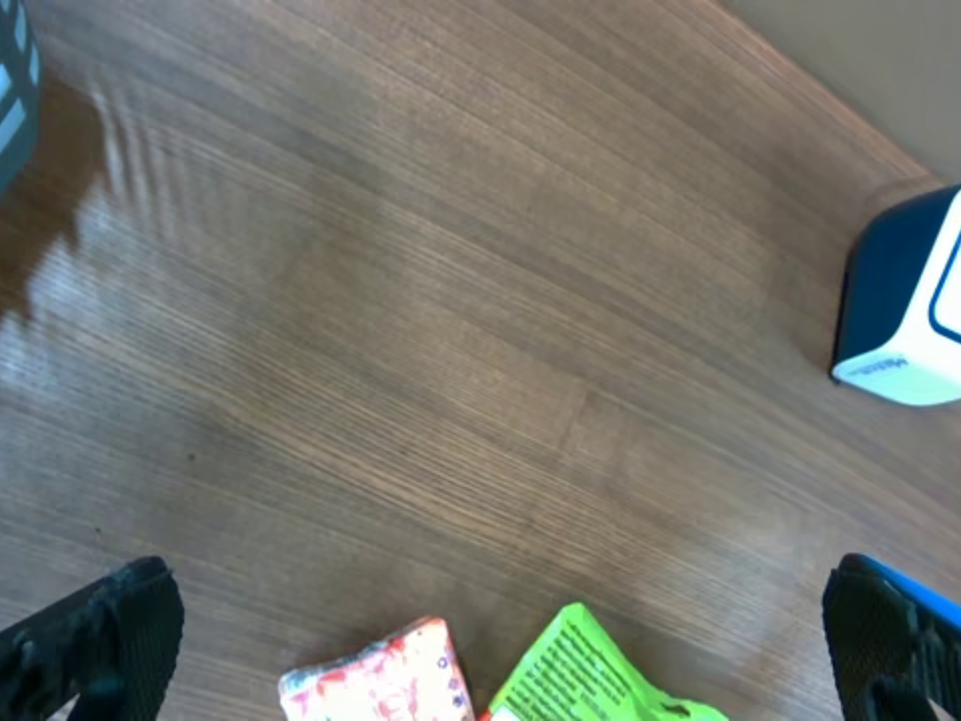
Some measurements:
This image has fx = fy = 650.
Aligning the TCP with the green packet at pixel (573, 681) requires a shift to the right.
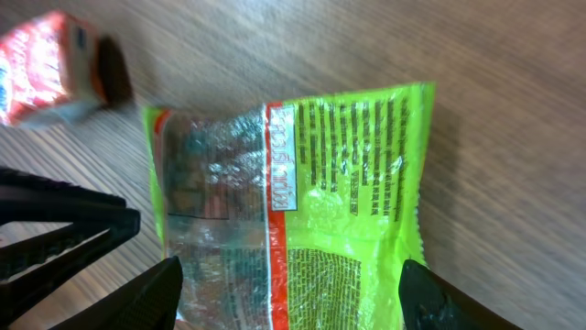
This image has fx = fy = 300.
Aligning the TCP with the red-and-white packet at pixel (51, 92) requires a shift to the left.
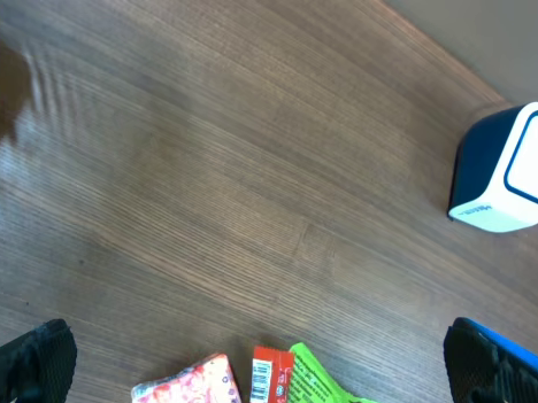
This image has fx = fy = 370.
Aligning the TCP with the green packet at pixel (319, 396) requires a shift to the right.
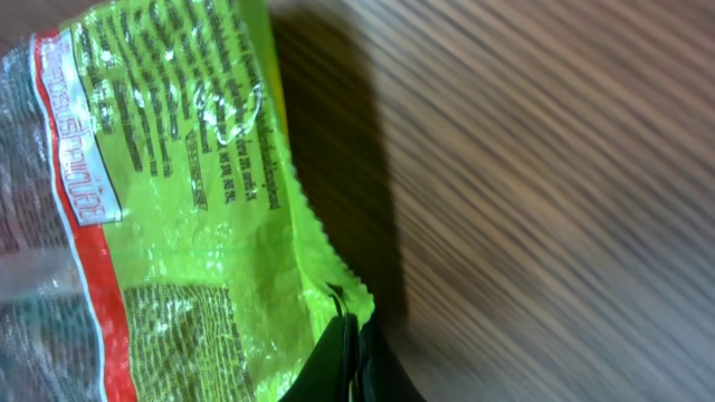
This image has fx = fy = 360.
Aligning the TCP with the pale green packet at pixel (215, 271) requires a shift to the left.
